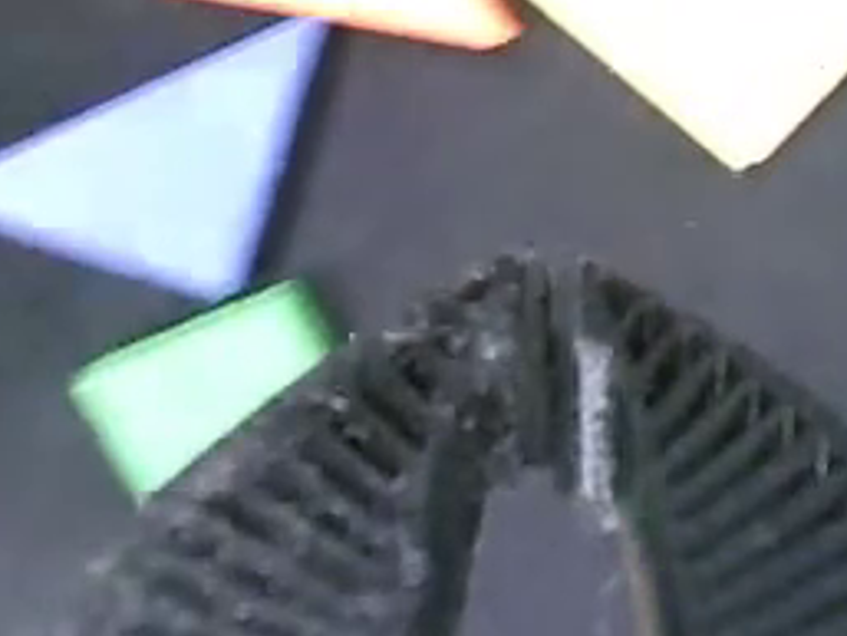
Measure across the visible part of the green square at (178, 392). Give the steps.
Physical span ≈ 4.3 cm
Edges: (98, 441), (322, 307)
Span in pixels = √((322 − 98)² + (441 − 307)²) = 261 px
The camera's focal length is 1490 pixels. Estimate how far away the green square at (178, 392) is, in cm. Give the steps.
Distance from the camera = focal length × physical span / span in pixels = 1490 × 4.3 / 261 = 24.5 cm
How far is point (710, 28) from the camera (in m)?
0.236
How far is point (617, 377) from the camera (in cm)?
11.4
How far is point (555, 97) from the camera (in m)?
0.237
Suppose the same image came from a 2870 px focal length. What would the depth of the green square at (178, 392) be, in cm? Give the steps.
Distance from the camera = focal length × physical span / span in pixels = 2870 × 4.3 / 261 = 47.3 cm
